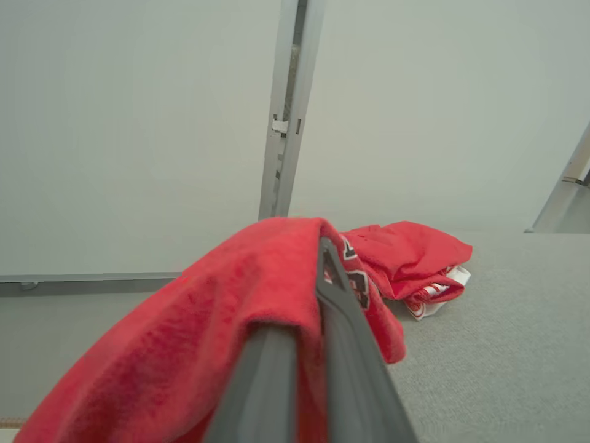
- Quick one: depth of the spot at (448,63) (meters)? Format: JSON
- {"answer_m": 0.708}
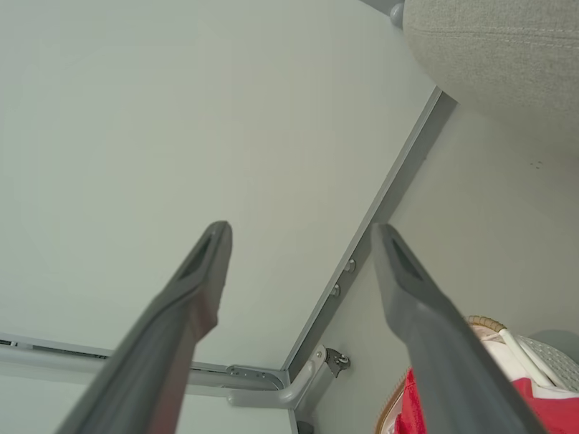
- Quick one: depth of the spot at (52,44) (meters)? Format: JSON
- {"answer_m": 0.563}
